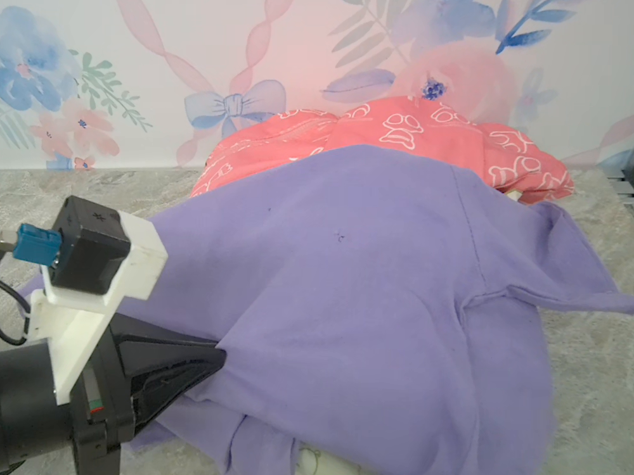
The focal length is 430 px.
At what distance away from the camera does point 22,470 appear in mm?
309

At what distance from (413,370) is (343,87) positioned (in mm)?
388

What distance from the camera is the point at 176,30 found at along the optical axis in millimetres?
522

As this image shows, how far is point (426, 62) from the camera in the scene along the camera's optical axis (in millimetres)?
549

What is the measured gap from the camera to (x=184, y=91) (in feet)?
1.87

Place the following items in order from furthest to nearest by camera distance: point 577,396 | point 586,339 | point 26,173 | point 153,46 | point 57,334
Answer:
point 26,173
point 153,46
point 586,339
point 577,396
point 57,334

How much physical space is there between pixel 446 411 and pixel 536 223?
199 millimetres

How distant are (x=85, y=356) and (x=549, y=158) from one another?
0.47 m

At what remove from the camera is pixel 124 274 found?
0.18 metres

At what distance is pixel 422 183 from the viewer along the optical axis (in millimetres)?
341

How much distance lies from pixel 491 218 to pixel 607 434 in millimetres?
175

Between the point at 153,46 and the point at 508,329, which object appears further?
the point at 153,46

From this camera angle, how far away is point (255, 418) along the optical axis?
265mm

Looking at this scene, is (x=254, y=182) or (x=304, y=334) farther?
(x=254, y=182)

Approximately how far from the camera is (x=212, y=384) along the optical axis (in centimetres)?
27.3

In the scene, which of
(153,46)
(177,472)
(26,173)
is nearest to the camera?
(177,472)

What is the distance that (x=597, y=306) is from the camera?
1.073ft

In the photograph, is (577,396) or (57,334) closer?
(57,334)

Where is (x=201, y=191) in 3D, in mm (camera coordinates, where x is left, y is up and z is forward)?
(111, 40, 390)

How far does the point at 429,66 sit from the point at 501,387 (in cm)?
38.3

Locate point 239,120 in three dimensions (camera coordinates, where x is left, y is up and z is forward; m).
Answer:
(0.114, 0.153, 0.596)

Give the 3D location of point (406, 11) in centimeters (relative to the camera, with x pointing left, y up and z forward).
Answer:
(-9.2, 23.4, 51.3)

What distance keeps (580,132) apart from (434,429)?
0.48 m
